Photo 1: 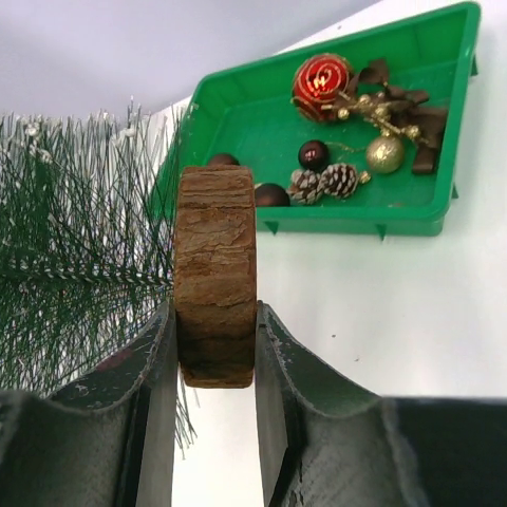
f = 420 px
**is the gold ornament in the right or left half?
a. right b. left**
a

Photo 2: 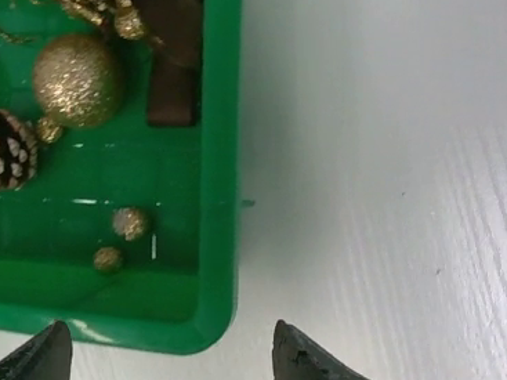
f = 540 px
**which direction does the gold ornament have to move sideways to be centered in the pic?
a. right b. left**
a

